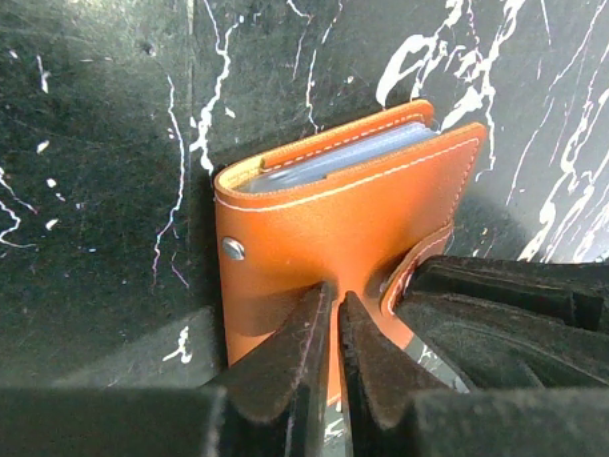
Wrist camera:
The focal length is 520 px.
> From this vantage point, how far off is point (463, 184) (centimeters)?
15.7 cm.
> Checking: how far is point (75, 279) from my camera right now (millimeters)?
113 mm.
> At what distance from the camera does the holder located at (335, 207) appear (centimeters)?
12.5 cm.
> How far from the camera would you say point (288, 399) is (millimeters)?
71 mm.
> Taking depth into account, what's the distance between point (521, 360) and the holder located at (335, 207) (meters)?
0.064 m.
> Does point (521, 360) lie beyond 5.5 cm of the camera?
Yes.
